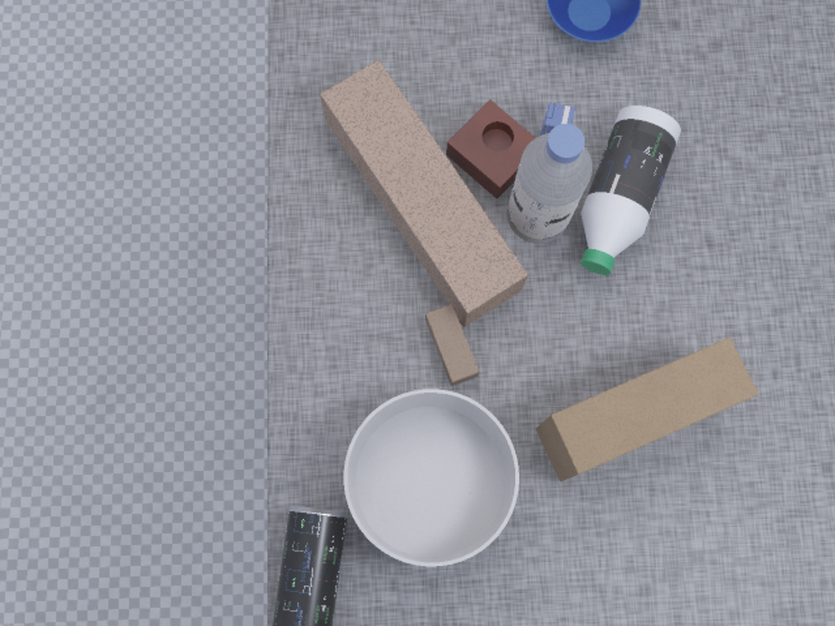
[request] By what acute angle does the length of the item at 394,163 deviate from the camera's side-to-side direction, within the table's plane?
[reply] 57°.
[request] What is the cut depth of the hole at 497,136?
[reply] 0.019m.
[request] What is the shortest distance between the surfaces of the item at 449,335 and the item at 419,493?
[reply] 0.018m.
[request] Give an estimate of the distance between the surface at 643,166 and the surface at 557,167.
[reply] 0.145m.
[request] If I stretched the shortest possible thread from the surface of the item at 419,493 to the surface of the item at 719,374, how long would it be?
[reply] 0.036m.
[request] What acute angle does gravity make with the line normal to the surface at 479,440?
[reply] 1°.
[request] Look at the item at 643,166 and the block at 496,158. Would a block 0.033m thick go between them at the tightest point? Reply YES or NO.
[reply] YES.
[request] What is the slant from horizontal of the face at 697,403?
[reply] 0°.
